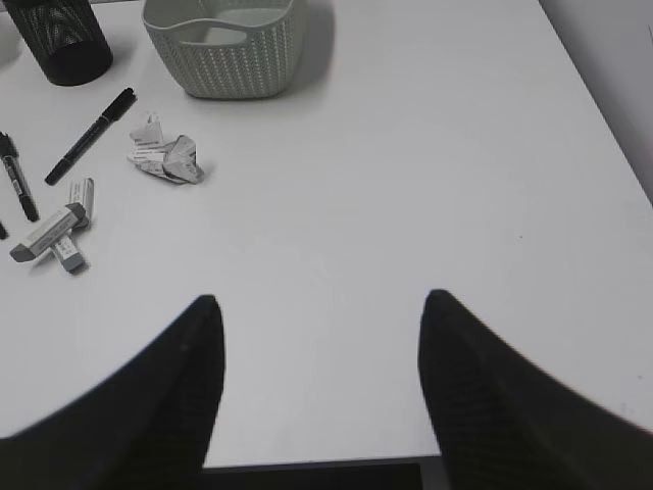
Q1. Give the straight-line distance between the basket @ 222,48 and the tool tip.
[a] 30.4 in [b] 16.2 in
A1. b

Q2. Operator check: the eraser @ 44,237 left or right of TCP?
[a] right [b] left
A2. b

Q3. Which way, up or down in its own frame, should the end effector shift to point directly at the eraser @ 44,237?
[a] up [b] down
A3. b

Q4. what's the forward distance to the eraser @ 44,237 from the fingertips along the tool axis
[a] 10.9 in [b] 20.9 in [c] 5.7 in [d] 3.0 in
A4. a

